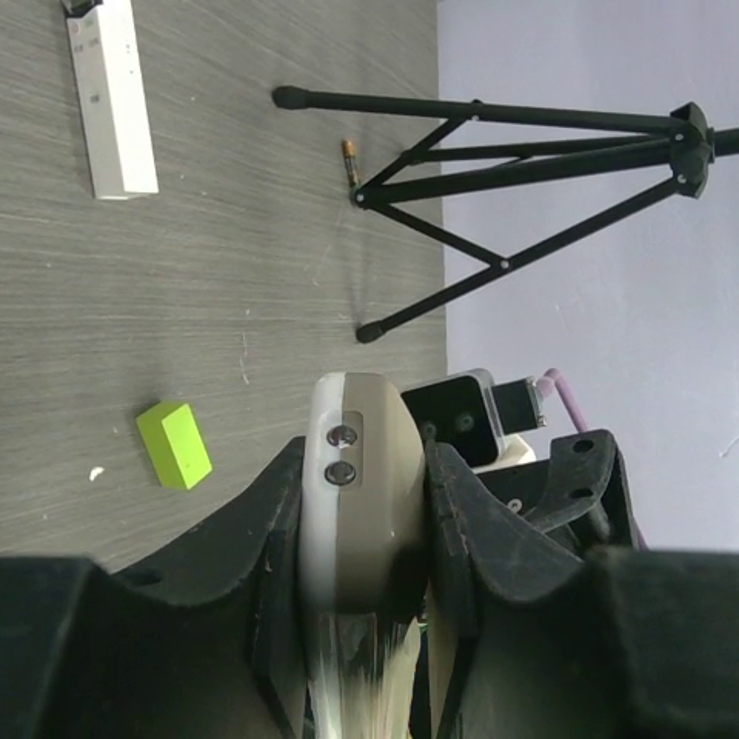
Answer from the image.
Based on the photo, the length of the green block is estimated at 57 mm.
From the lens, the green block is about 402 mm away.
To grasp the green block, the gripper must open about 33 mm.
